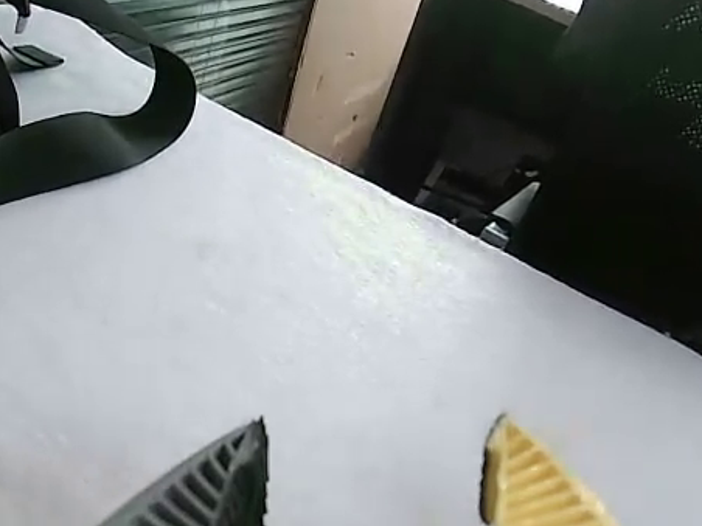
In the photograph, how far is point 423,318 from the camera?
0.32 meters

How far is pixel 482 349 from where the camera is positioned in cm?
32.1

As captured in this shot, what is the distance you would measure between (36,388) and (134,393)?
0.03 metres

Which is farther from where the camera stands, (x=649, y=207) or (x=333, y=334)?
(x=649, y=207)

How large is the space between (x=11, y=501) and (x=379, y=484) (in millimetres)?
122

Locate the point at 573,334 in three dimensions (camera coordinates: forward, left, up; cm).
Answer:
(35.2, -10.9, -3.5)

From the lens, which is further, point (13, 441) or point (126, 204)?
point (126, 204)

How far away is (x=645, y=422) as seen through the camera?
1.077 feet

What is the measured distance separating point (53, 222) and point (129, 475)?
0.12 metres

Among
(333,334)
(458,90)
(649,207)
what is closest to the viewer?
(333,334)

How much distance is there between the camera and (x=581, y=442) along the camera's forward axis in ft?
0.99

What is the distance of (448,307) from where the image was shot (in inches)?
13.09

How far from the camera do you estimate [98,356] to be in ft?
0.80

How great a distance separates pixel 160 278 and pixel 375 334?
0.09m

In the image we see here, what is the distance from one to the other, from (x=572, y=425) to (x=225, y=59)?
613 millimetres

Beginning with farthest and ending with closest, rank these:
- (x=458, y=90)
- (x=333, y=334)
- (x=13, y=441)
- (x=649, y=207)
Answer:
1. (x=458, y=90)
2. (x=649, y=207)
3. (x=333, y=334)
4. (x=13, y=441)

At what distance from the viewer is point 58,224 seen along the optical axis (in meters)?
0.28

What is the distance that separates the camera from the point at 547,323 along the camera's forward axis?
350 millimetres

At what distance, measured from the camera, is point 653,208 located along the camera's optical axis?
49.3 cm

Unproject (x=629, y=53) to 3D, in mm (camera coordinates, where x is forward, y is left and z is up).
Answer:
(454, -172, 130)

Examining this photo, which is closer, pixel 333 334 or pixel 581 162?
pixel 333 334

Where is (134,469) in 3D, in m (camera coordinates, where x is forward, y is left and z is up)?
(0.220, 0.069, -0.066)

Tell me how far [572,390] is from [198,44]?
0.56 meters
